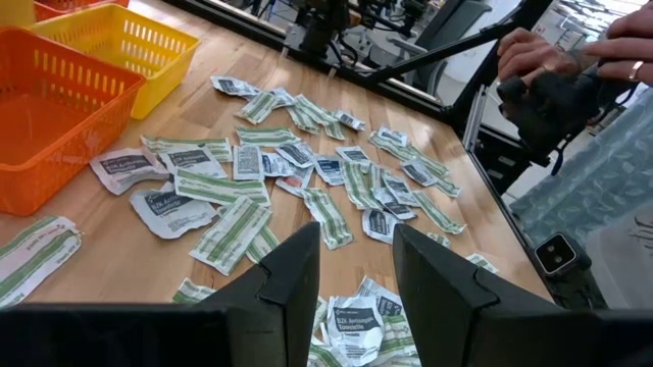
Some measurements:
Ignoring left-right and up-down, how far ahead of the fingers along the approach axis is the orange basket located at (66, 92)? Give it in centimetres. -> About 22.4cm
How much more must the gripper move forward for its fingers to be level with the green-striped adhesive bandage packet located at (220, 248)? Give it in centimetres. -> About 13.9cm
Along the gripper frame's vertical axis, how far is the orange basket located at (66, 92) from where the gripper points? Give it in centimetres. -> Up 3.4cm
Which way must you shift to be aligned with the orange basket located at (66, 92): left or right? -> Left
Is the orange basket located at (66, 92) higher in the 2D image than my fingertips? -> Yes
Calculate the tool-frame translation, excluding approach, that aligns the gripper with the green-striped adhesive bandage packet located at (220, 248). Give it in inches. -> Left 3.9in, down 3.3in
